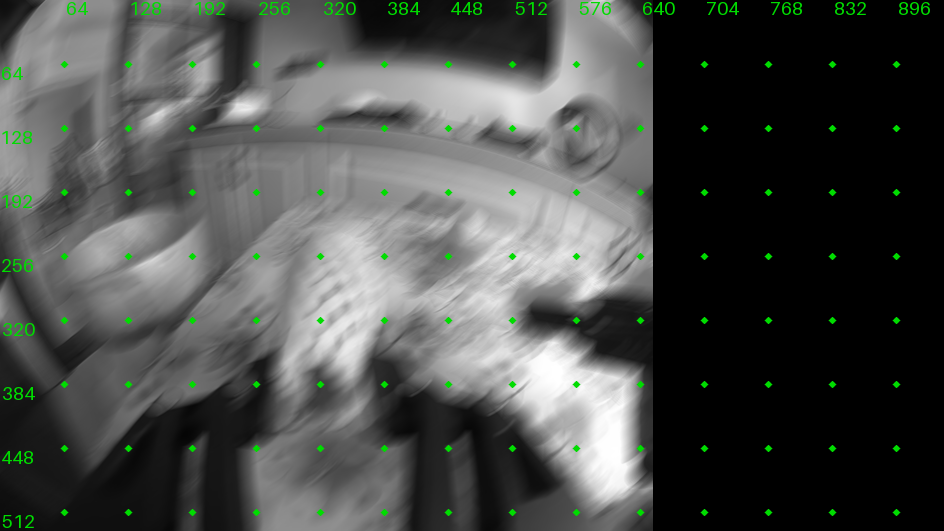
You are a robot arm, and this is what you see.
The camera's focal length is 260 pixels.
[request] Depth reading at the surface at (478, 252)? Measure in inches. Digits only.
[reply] 13.8
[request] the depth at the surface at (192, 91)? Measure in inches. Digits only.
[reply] 44.0
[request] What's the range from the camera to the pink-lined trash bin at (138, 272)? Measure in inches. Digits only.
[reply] 8.8
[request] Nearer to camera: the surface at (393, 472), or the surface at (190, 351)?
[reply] surface at (393, 472)
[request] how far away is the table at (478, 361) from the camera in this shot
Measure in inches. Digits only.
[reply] 8.4
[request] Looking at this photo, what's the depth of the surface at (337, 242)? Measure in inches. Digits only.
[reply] 4.8
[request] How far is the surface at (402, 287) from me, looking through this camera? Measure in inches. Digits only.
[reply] 12.7
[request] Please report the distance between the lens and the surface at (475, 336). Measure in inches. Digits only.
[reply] 9.6
